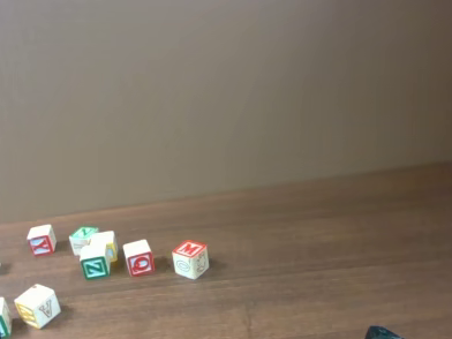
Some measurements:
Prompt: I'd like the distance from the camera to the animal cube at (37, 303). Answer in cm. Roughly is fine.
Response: Depth: 38cm.

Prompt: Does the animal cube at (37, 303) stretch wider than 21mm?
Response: Yep

